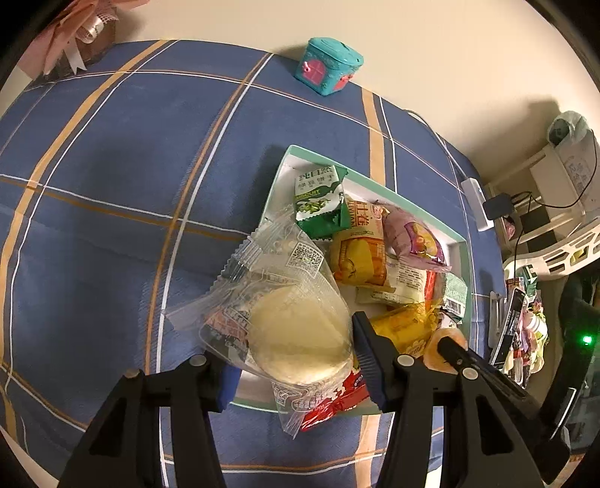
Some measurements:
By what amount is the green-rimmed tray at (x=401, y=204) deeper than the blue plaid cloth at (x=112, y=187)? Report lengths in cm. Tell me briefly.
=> Around 9.2 centimeters deeper.
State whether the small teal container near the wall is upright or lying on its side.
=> The small teal container is standing upright.
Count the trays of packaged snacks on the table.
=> There is one tray of packaged snacks on the table.
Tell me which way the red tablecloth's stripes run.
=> The tablecloth is blue, not red, and its stripes cross in both directions.
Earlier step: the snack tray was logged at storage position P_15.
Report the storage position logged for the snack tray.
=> The snack tray was logged at storage position P_15.
